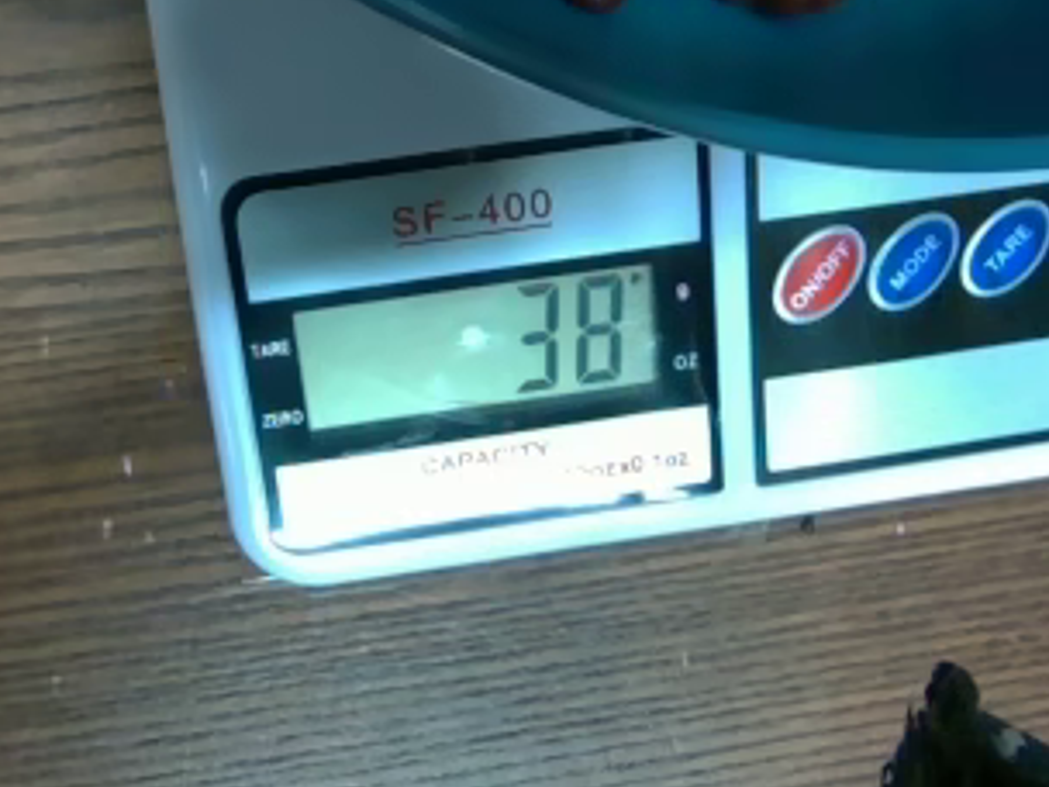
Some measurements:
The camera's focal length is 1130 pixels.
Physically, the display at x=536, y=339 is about 0.052 m in length.
